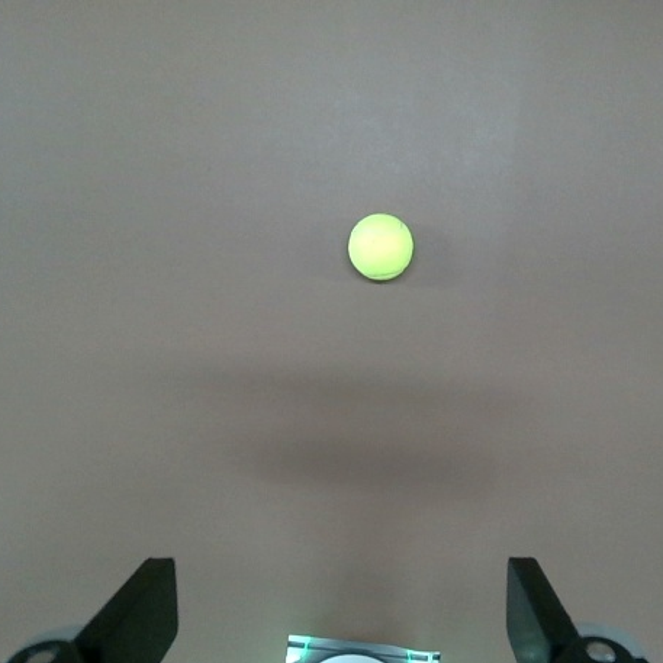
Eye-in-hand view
The real-world width of the yellow-green tennis ball is close to 64 mm.
The yellow-green tennis ball sits 556 mm from the camera.
